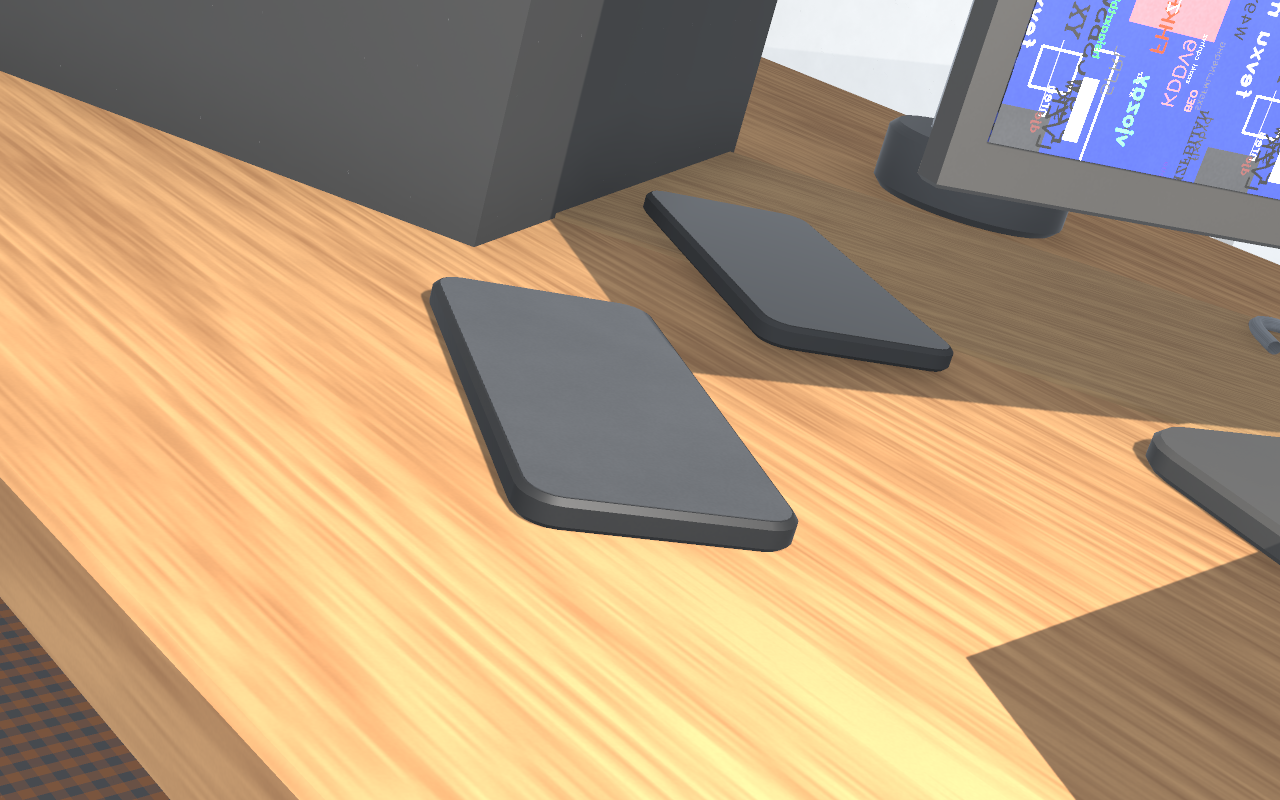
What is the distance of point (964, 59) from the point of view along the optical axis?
0.327 metres

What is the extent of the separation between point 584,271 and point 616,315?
6.7cm

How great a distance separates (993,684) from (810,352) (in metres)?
0.194

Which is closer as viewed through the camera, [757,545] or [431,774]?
[431,774]

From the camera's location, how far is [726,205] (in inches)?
25.19

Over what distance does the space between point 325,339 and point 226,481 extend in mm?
95

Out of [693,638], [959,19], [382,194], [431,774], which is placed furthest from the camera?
[959,19]

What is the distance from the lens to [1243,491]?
46.7cm

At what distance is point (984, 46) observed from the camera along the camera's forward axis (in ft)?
1.055

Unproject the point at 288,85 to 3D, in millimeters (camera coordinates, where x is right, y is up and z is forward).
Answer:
(-122, 109, 538)

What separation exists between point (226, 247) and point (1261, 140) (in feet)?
0.943

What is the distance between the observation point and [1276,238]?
374mm

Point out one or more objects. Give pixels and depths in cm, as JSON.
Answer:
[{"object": "phone", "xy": [795, 284], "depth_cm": 55.3}]

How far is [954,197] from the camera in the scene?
779 mm

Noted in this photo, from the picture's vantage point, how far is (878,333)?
522 millimetres

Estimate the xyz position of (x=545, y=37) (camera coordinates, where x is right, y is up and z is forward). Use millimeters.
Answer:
(-32, 122, 521)

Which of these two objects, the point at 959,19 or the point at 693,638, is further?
the point at 959,19

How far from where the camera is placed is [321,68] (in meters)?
0.532
